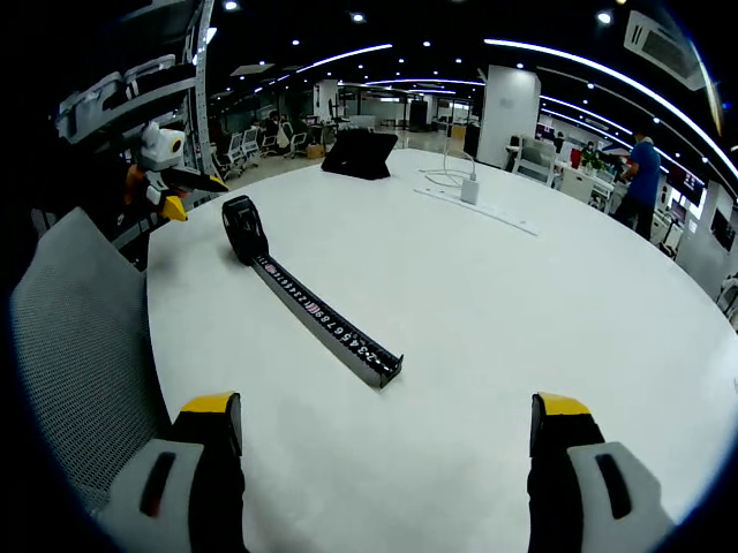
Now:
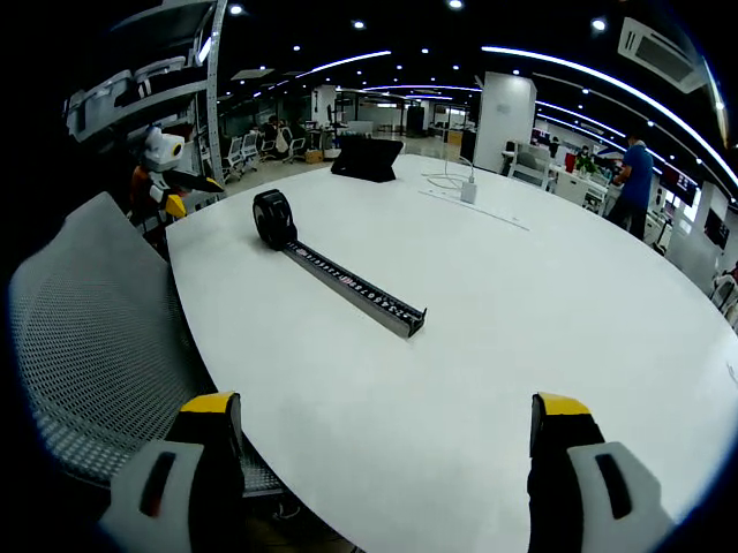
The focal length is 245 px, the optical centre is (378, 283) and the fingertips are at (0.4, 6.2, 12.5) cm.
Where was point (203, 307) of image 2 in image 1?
[170, 325]
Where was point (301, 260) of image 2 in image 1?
[268, 279]
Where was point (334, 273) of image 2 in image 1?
[302, 296]
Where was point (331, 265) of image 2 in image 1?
[299, 287]
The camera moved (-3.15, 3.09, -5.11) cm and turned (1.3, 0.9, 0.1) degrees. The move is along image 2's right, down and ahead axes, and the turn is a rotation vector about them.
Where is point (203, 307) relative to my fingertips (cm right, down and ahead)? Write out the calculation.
Match in image 1: (170, 325)
Lens distortion: too large to triangulate
Estimated depth ≈ 25.7 cm
Right of the camera ≈ -22.6 cm
Down from the camera ≈ 3.0 cm
From the fingertips = (right, down, depth) − fingertips = (-22.6, 3.0, 25.7) − (0.4, 6.2, 12.5) = (-23.0, -3.2, 13.2) cm
Is that point where the fingertips would close? no
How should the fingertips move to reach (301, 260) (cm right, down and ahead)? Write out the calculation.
Match in image 1: (268, 279)
Lens distortion: too large to triangulate
Estimated depth ≈ 32.7 cm
Right of the camera ≈ -10.7 cm
Down from the camera ≈ -3.1 cm
From the fingertips = (right, down, depth) − fingertips = (-10.7, -3.1, 32.7) − (0.4, 6.2, 12.5) = (-11.1, -9.3, 20.2) cm
Is that point where the fingertips would close? no
